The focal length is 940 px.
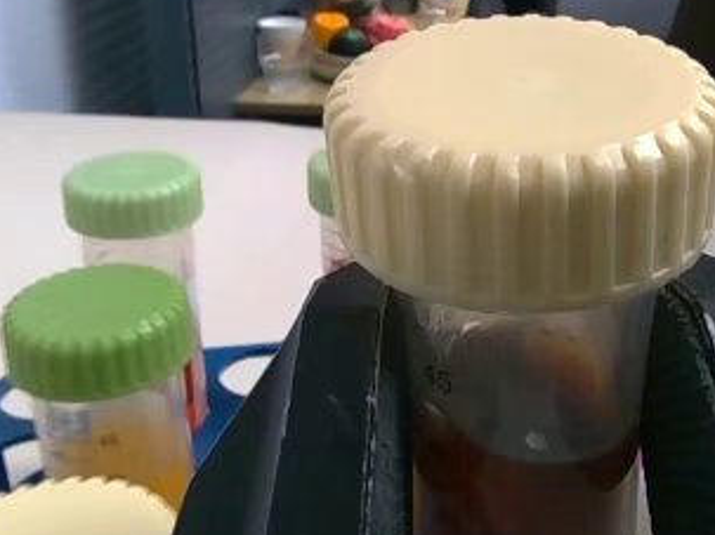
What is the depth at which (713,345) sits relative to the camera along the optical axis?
0.237ft

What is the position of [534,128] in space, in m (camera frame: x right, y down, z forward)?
(0.013, -0.010, 0.066)

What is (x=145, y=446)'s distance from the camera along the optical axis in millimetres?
190

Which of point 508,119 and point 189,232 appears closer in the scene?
point 508,119

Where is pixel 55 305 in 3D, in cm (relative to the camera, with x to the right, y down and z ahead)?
(-5.8, 0.7, 18.7)

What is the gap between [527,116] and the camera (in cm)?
6.8

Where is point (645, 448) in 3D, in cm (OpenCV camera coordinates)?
(2.6, 1.7, 8.5)

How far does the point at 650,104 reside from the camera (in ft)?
0.224

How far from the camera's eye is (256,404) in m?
0.073

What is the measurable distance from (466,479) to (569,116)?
0.034 m

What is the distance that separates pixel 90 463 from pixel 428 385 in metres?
0.125

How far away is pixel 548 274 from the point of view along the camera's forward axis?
6.5cm

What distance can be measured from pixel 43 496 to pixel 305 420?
0.083 m

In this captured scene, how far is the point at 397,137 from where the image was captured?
2.65 inches

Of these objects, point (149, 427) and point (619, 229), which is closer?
point (619, 229)

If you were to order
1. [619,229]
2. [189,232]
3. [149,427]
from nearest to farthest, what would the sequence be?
1. [619,229]
2. [149,427]
3. [189,232]

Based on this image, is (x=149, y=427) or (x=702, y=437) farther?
(x=149, y=427)

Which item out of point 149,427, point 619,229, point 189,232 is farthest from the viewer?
point 189,232

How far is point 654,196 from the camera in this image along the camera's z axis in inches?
2.50

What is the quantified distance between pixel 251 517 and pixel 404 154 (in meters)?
0.027

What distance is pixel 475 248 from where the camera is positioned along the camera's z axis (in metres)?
0.065

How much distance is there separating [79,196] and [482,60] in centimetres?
18.3
